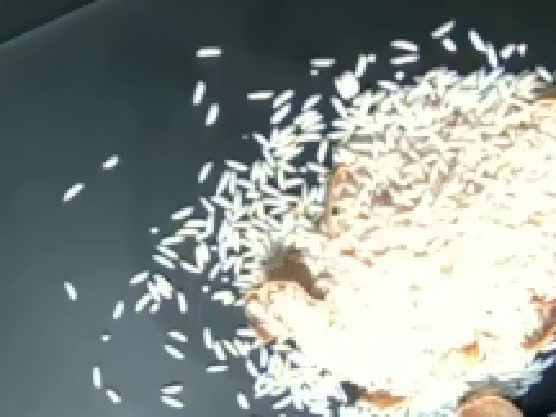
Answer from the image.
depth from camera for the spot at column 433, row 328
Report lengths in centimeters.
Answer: 24.4 cm
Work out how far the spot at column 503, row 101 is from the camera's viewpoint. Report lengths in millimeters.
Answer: 237 mm
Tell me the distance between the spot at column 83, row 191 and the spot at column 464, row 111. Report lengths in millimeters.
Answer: 107 mm
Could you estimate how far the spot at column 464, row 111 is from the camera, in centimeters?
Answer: 23.6 cm
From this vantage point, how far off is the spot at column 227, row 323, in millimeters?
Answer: 247 mm
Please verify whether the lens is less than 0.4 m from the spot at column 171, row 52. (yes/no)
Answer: yes
